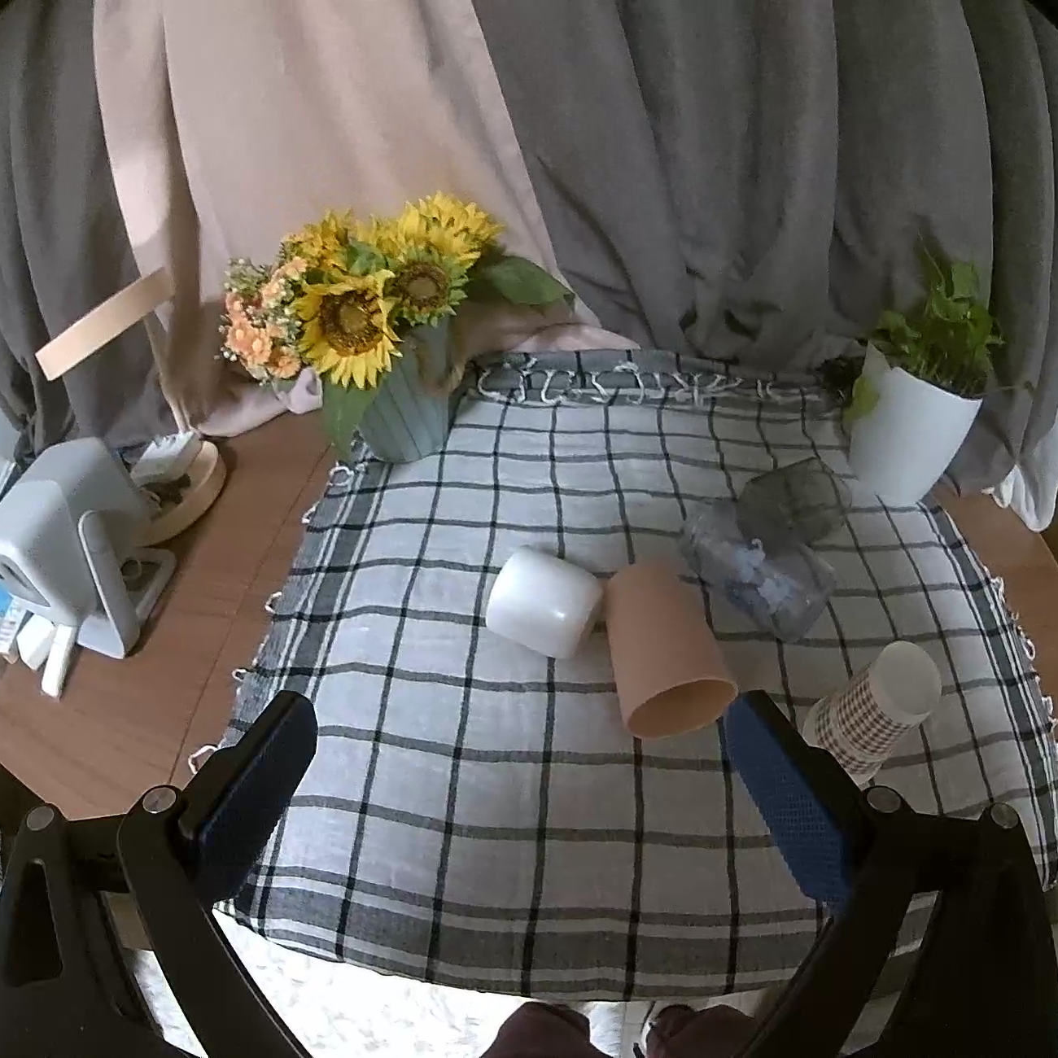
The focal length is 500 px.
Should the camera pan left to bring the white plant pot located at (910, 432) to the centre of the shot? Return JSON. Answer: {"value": "no"}
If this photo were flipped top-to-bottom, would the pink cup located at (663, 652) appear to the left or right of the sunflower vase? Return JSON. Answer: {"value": "right"}
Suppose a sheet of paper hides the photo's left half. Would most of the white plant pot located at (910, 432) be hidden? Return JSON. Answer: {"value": "no"}
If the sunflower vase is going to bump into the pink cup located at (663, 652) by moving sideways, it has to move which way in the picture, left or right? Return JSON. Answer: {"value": "right"}
